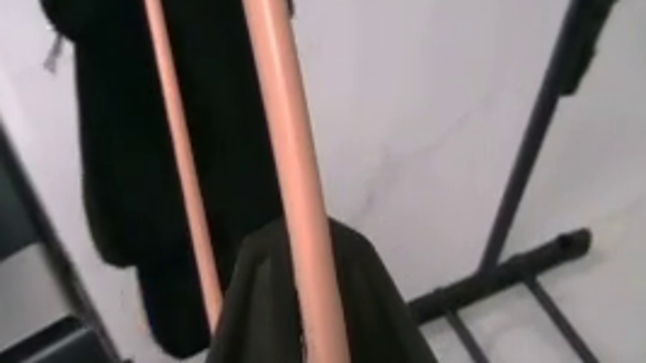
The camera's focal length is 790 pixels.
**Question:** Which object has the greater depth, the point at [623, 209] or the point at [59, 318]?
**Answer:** The point at [623, 209]

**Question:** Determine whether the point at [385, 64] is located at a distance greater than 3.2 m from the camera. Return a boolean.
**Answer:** False

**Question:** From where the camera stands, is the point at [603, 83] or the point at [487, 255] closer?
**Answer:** The point at [487, 255]

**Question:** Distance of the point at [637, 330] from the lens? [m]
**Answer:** Approx. 1.27 m

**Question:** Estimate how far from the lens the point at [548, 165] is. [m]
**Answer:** Approx. 1.45 m

